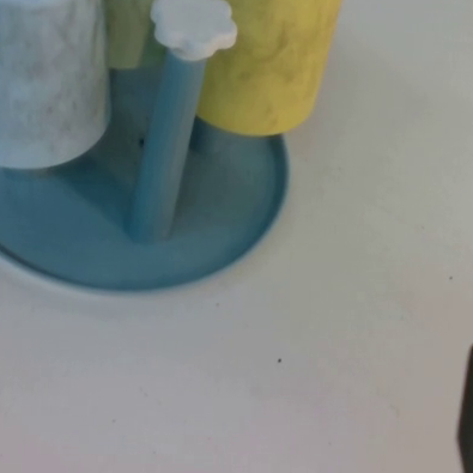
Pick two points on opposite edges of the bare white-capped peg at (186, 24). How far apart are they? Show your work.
Real size ≈ 3.1 cm
Opposite edges: (154, 34), (232, 12)
Size in pixels = √((232 - 154)² + (34 - 12)²) = 81 px
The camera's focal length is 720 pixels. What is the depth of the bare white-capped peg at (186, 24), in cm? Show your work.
Distance from the camera = focal length · real size / size in pixels = 720 · 3.1 / 81 = 27.6 cm
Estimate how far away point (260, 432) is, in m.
0.33
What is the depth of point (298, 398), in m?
0.34
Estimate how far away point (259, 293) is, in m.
0.37
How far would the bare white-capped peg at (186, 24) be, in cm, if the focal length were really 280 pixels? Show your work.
Distance from the camera = focal length · real size / size in pixels = 280 · 3.1 / 81 = 10.7 cm
